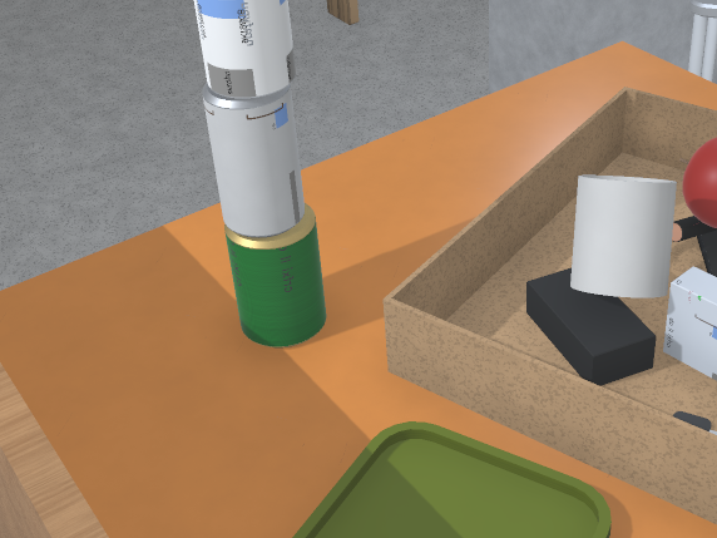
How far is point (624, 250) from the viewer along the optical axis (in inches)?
33.61

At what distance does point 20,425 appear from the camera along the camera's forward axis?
1.775 ft

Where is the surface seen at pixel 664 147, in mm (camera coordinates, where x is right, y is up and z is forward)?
(303, 120, 1118)

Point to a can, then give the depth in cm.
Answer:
[241,1], 76.6 cm

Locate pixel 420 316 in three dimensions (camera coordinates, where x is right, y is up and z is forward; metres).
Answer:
(0.047, -0.036, 0.856)

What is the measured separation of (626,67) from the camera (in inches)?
51.43

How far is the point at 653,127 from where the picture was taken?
1.114 metres

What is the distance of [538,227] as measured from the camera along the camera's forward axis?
104.9 centimetres

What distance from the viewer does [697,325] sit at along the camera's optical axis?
86.7 centimetres

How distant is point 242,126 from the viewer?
0.824m

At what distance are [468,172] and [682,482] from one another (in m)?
0.461

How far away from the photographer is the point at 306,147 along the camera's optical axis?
2.949 meters

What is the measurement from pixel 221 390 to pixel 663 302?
0.378 meters
